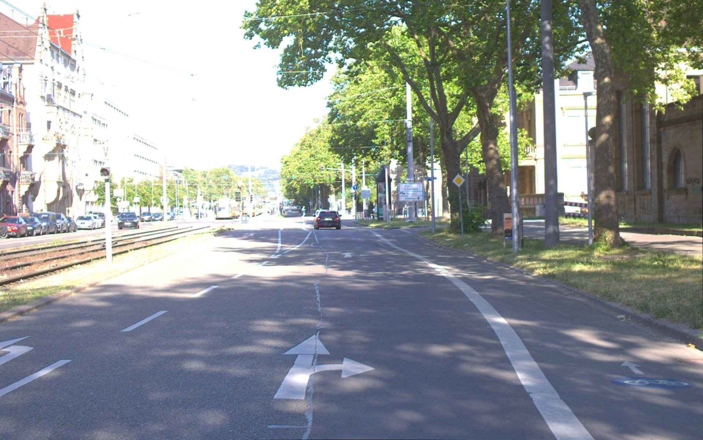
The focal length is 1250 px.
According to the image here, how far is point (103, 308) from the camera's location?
66.1 feet

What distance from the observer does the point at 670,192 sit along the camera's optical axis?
191 ft

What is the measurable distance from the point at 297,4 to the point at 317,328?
2939 centimetres

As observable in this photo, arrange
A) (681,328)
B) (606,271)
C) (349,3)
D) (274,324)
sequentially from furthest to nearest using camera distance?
(349,3)
(606,271)
(274,324)
(681,328)

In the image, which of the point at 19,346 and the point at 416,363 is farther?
the point at 19,346

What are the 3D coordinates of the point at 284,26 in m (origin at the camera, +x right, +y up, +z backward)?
(-2.45, 7.11, -47.65)

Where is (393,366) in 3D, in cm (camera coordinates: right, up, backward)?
(46, -155, -1295)

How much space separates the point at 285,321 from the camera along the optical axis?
1787cm

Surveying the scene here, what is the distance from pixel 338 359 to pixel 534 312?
7076 millimetres

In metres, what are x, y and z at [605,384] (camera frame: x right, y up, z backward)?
(2.44, -1.59, -11.91)

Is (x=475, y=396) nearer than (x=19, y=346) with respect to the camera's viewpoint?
Yes

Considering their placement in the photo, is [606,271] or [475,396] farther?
[606,271]

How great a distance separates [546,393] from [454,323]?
254 inches

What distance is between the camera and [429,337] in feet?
51.6

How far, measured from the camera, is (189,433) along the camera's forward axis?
8.94 metres

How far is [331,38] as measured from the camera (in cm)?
5050

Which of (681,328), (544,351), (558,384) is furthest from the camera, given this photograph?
(681,328)

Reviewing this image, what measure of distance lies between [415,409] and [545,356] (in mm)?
4200

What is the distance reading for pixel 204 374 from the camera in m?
12.2

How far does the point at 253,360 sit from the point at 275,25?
123 ft

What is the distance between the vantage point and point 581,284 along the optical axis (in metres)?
24.8

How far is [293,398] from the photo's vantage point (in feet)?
35.1

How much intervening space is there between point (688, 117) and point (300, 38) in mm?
19804
